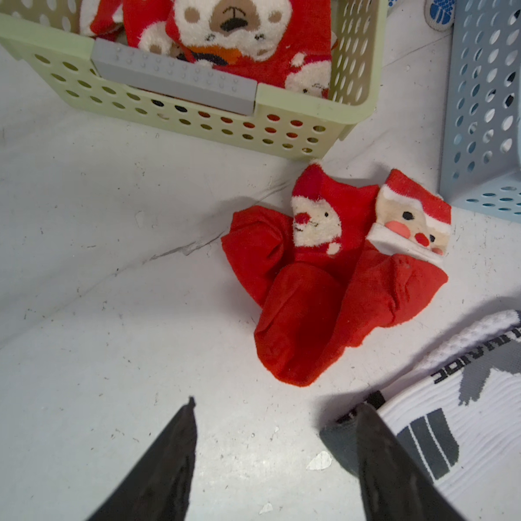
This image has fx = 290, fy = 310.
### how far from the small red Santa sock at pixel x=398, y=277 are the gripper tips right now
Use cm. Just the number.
11.8

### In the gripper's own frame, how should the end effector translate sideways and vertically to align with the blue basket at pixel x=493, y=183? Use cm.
right 14.5; up 4.0

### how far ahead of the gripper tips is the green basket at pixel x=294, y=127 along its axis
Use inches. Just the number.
5.5

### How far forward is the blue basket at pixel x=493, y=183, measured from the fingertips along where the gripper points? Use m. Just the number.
0.136

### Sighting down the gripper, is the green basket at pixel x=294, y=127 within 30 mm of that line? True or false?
False.

